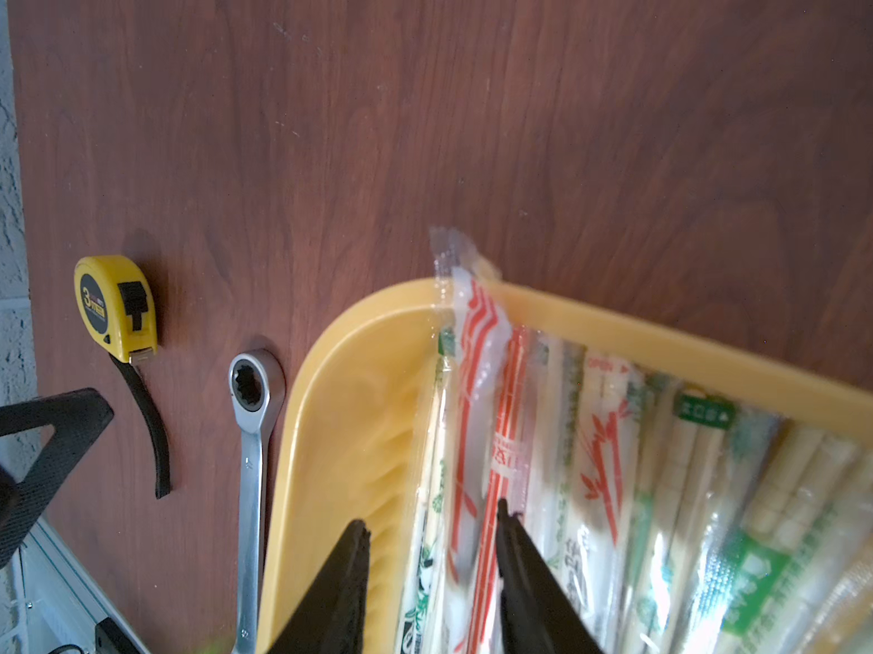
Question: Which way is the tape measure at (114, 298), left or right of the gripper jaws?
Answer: That's left.

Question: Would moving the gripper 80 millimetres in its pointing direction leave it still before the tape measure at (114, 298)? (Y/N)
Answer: Y

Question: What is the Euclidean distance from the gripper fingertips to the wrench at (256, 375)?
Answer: The fingertips are 14.4 centimetres from the wrench at (256, 375).

